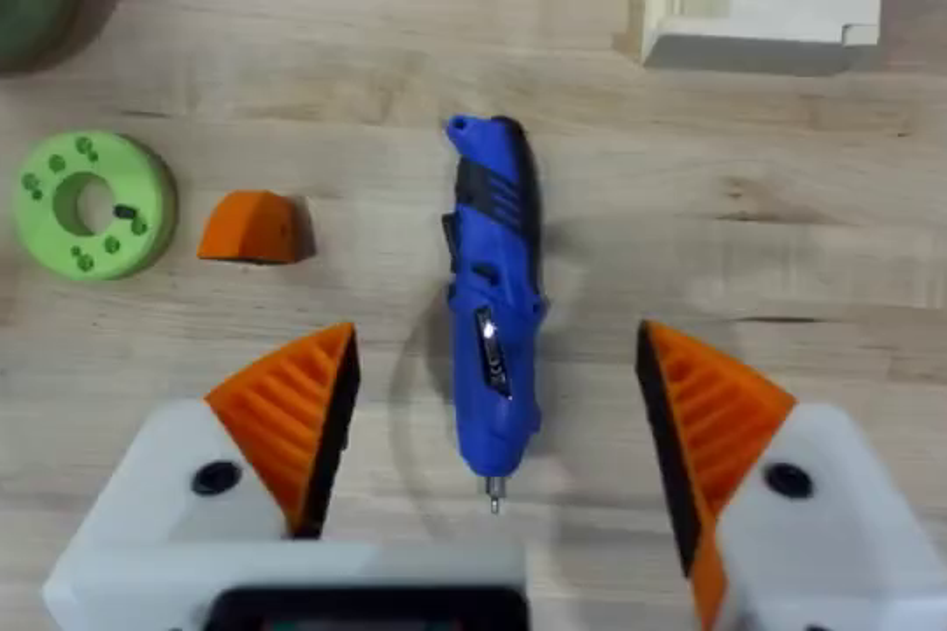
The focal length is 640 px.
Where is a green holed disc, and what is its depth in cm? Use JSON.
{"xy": [81, 156], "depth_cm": 37.3}
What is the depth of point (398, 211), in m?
0.39
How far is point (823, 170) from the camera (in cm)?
38.4
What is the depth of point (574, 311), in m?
0.39
